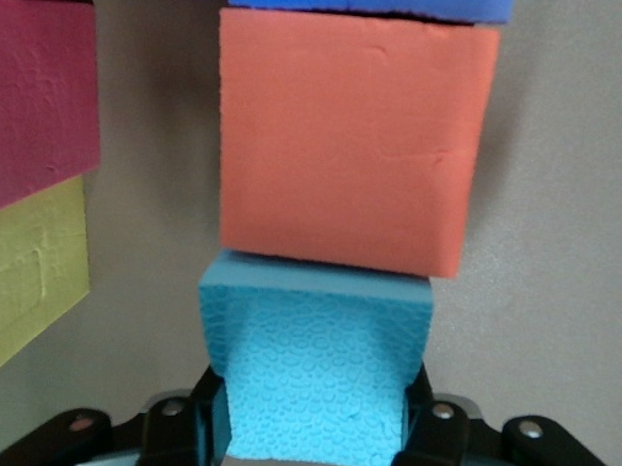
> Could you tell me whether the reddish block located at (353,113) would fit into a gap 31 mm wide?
nope
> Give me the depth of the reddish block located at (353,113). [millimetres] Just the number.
106
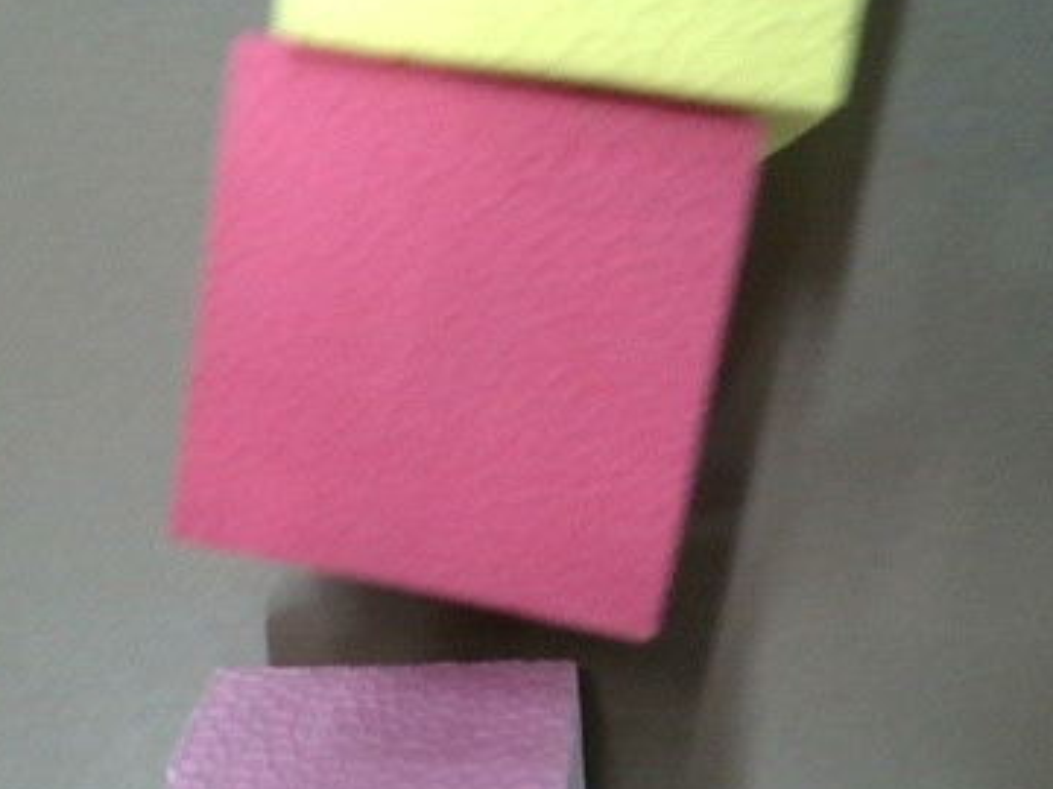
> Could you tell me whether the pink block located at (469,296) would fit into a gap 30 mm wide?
nope
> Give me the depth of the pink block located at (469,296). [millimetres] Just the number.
126
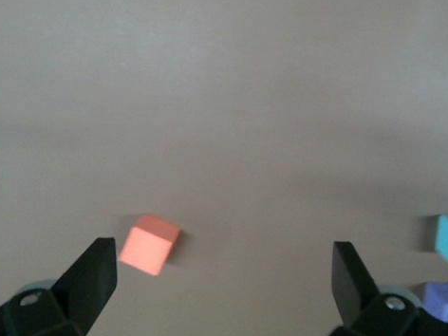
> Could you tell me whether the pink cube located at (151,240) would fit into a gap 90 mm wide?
yep
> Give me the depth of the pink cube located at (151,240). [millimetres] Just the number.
554
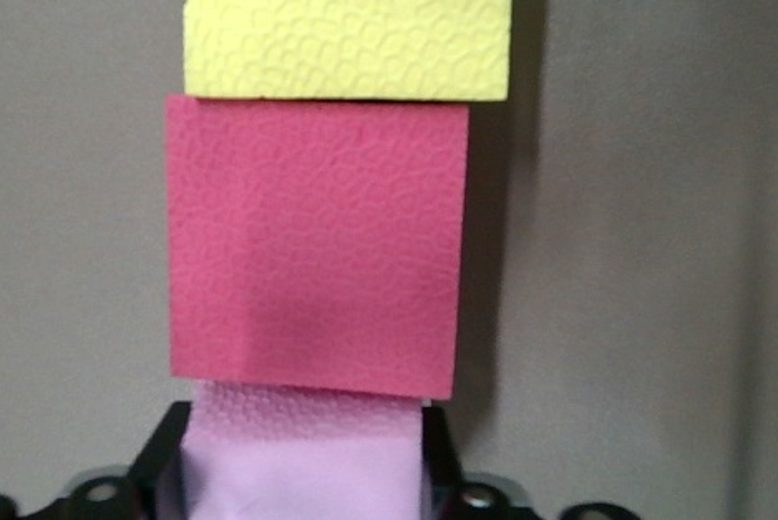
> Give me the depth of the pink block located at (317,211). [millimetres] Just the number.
125
